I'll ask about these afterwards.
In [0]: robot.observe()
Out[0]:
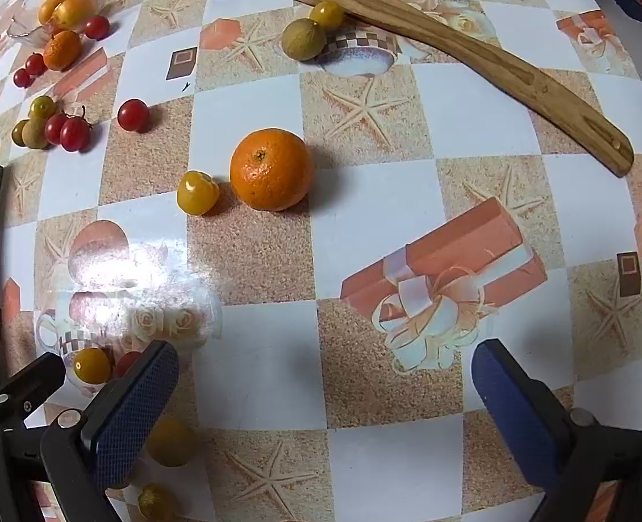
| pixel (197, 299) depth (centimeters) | 17.0 |
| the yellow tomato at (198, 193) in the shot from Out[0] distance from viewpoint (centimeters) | 16.1 |
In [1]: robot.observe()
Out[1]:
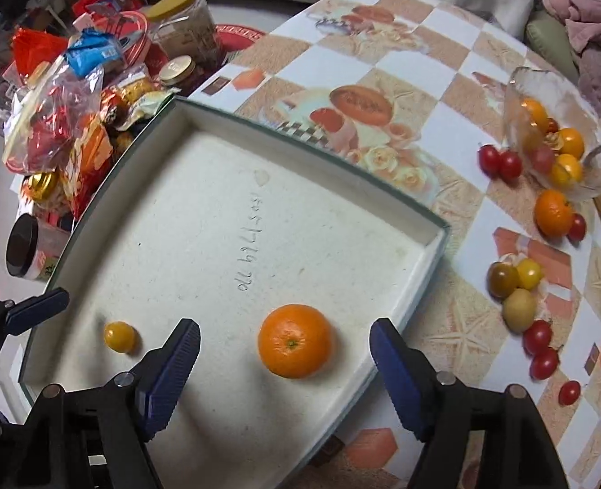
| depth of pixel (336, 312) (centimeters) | 15.5 |
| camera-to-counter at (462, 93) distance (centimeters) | 19.5 |
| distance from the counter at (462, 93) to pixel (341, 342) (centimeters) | 23.6 |
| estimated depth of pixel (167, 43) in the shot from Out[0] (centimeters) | 19.8 |
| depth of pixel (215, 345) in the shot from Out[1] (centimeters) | 15.5 |
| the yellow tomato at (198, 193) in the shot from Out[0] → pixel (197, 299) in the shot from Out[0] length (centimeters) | 5.3 |
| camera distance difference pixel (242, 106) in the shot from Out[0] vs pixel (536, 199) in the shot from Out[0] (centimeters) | 2.4 |
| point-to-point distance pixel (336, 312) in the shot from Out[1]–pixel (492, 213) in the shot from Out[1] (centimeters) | 13.3 |
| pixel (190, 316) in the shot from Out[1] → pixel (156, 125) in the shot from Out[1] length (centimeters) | 13.9 |
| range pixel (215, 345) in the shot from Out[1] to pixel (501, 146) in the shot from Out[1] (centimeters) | 26.7 |
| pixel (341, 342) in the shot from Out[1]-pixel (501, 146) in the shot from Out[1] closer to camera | pixel (341, 342) in the shot from Out[1] |
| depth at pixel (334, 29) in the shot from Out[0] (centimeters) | 17.9 |
